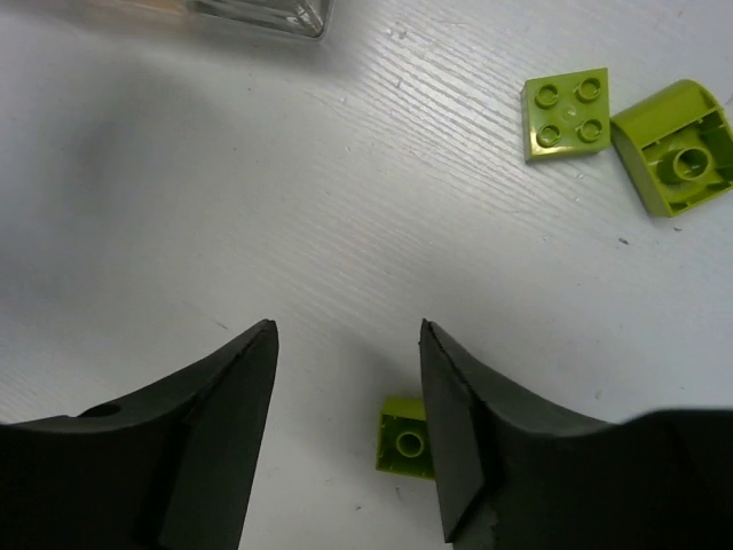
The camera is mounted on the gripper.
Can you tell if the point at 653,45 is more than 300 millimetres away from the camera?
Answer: No.
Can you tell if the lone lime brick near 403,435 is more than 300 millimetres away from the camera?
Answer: No.
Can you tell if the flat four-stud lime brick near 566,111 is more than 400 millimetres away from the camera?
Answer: No.
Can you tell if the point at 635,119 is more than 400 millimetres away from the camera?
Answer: No.
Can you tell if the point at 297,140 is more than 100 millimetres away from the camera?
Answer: Yes.
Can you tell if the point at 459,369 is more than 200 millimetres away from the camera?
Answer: No.
